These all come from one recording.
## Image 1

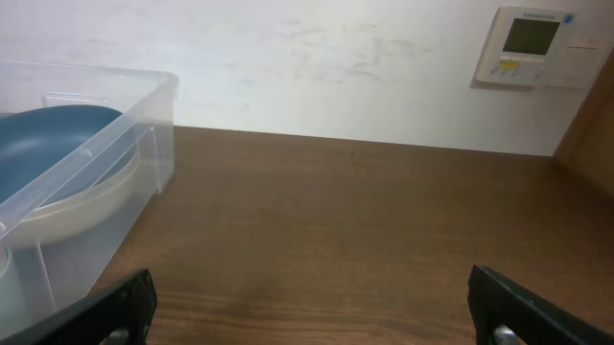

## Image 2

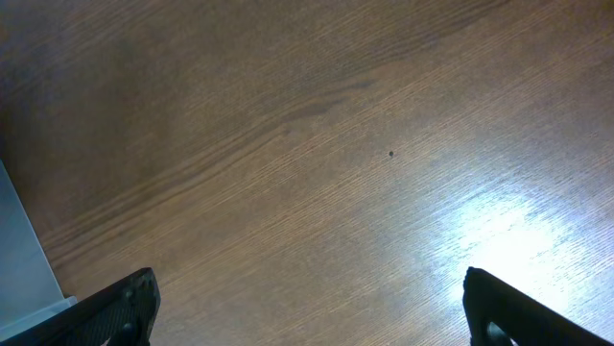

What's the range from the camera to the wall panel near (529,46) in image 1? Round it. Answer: 21 in
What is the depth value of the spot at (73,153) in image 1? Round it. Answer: 9 in
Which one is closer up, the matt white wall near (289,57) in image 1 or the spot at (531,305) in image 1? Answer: the spot at (531,305) in image 1
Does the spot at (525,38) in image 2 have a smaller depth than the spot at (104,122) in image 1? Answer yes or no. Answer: yes
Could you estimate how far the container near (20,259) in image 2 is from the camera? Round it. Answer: 12 in
